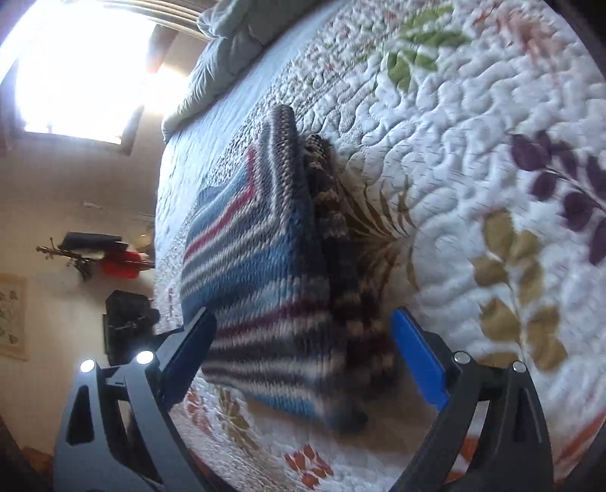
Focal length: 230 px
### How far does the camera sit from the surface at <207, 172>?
approximately 0.558m

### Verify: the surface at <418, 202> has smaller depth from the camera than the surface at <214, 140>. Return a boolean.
true

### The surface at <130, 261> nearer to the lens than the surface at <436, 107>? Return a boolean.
false

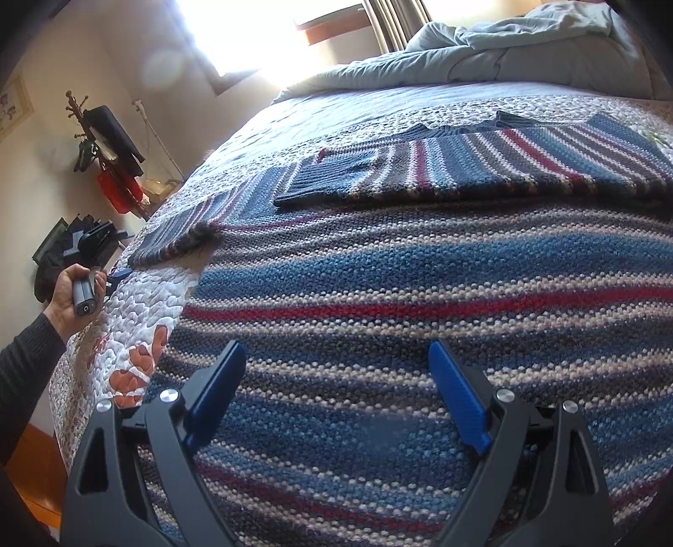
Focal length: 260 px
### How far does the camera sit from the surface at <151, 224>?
approximately 0.591m

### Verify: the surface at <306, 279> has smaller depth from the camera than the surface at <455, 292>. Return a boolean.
false

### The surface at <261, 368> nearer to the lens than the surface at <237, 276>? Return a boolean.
true

